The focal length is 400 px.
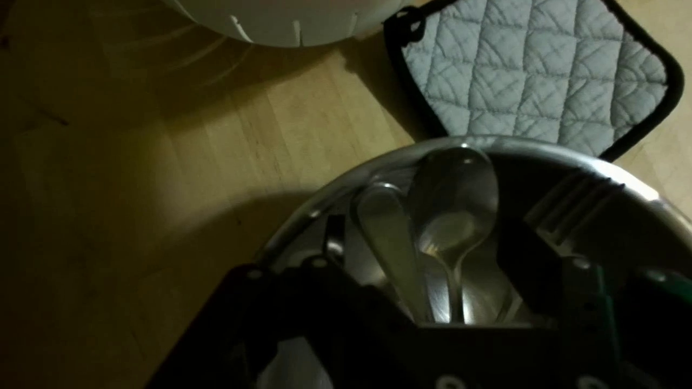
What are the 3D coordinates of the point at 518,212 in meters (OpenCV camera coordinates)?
(0.074, 0.007, 0.174)

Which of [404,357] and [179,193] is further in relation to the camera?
[179,193]

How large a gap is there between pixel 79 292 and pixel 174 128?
11.9cm

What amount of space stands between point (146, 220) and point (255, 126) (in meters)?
0.09

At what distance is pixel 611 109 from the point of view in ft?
0.86

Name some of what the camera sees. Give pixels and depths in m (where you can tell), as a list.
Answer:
- utensil handle [386,227]
- silver spoon [459,189]: 0.158 m
- fork [572,206]: 0.170 m

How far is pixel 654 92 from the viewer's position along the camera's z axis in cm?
25.8

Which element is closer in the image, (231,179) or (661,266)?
(661,266)

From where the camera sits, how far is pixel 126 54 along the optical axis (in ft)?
0.89

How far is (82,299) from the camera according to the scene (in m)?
0.25

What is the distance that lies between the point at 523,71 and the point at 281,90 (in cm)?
16.4

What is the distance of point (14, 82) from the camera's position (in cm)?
26.4

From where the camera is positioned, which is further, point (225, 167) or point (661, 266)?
point (225, 167)

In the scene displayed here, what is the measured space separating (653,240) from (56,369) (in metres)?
0.32

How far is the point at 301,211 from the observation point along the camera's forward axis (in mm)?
154

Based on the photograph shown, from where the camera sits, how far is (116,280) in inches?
9.85

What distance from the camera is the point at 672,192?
0.903 ft

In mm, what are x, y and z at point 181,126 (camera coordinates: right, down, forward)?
(-112, -47, 266)
